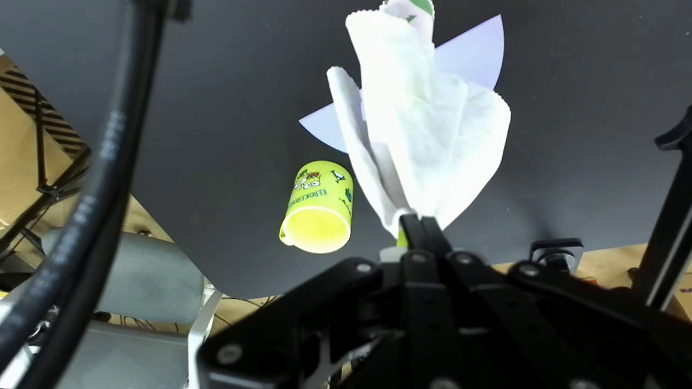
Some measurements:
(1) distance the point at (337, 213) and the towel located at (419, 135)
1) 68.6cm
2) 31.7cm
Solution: 2
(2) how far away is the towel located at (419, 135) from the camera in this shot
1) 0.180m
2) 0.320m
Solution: 1
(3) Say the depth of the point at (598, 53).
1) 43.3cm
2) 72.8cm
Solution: 1
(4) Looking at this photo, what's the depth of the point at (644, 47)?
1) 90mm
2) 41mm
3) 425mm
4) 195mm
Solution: 3
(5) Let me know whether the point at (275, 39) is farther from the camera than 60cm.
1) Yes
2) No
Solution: 2
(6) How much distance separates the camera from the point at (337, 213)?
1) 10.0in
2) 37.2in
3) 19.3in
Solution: 3
